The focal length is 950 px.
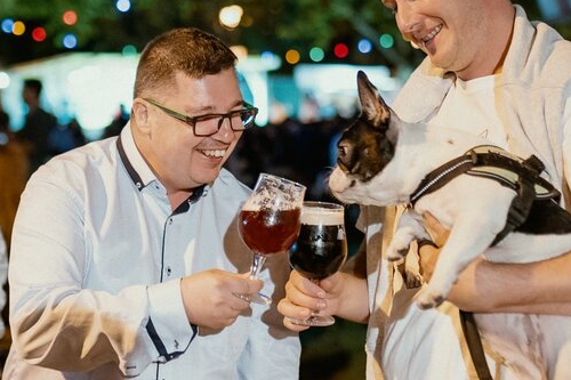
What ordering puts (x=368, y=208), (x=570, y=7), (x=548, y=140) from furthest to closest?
(x=570, y=7), (x=368, y=208), (x=548, y=140)

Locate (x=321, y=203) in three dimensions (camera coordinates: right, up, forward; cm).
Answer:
(9, -4, 244)

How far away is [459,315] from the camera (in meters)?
2.21

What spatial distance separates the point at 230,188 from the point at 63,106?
23184 mm

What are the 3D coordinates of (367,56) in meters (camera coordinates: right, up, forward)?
(3.52, 5.80, 41.48)

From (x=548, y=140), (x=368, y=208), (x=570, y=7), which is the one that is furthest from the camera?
(x=570, y=7)

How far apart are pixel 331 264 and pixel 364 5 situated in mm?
29557

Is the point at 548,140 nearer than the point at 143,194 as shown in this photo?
Yes

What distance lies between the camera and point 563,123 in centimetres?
211

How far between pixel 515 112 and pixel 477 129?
4.2 inches

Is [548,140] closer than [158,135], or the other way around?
[548,140]

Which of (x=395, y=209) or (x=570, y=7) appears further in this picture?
(x=570, y=7)

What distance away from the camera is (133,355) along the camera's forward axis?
225 cm

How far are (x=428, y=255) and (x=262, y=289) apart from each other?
0.60 m

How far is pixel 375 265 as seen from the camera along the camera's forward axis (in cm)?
253

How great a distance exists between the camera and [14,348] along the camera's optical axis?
2.58 meters

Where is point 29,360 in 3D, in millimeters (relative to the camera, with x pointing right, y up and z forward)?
(-642, -426, 2334)

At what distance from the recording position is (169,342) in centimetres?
226

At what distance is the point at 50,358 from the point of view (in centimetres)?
231

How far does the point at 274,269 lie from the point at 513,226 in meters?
1.05

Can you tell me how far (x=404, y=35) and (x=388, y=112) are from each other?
1.57 ft

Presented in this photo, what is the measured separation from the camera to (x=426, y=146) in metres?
2.03

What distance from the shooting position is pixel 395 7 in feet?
7.66
